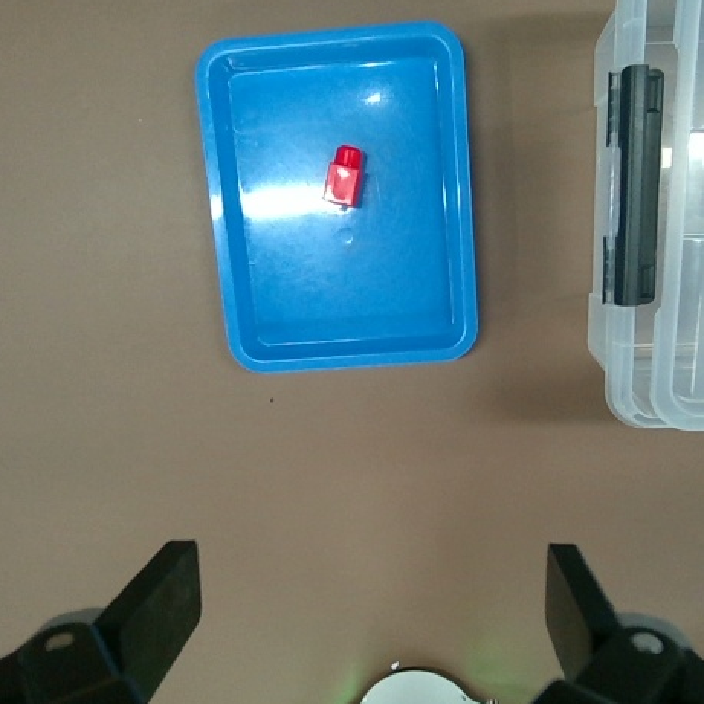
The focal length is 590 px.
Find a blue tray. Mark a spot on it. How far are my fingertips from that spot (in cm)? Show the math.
Where the fingertips would meet: at (372, 578), depth ≈ 16.4 cm
Blue tray: at (332, 286), depth ≈ 63.9 cm
Ahead = object depth - fingertip depth = 63.9 - 16.4 = 47.5 cm
Right of the fingertips ≈ -7.3 cm
Down from the fingertips ≈ -13.6 cm
Distance = sqrt(ahead^2 + right^2 + down^2) = sqrt(47.5^2 + (-7.3)^2 + (-13.6)^2) = 49.9 cm
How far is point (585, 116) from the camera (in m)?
0.600
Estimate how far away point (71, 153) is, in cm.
61.6
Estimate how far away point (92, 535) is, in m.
0.702
